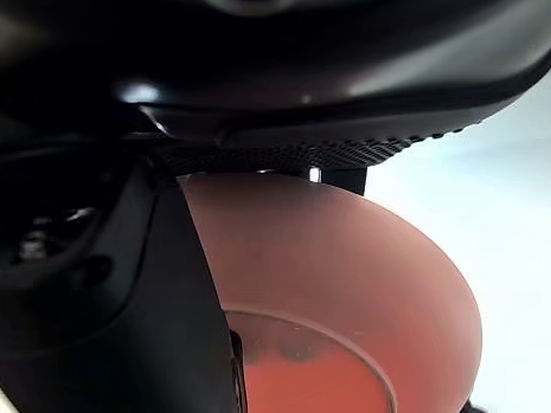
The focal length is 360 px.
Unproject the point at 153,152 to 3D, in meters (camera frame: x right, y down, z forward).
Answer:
(-0.021, -0.009, 0.061)

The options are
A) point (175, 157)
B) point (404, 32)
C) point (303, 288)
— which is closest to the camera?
point (404, 32)

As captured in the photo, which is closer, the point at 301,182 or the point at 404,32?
the point at 404,32

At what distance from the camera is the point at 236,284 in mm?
106

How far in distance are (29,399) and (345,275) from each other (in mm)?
82

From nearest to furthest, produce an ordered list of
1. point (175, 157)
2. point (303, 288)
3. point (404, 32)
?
1. point (404, 32)
2. point (175, 157)
3. point (303, 288)

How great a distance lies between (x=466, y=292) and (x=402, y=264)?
0.035 meters

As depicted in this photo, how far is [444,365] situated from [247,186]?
94 millimetres

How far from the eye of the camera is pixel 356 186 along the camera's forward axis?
0.135 m

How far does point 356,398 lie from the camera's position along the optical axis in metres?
0.139

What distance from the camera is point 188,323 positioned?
0.069m

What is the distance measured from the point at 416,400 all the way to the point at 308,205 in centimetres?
8.2

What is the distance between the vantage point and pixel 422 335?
0.119 metres

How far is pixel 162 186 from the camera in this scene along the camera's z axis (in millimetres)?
64

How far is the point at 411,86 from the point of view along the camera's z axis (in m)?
0.054

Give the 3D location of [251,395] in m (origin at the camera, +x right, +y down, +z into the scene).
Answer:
(-0.010, 0.079, 0.149)

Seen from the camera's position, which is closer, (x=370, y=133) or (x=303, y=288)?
(x=370, y=133)

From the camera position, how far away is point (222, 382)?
3.13 inches

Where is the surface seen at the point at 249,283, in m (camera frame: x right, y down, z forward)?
(-0.008, 0.023, 0.106)

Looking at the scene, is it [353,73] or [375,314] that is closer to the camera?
[353,73]

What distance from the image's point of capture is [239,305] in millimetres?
108

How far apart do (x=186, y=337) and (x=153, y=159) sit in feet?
0.112
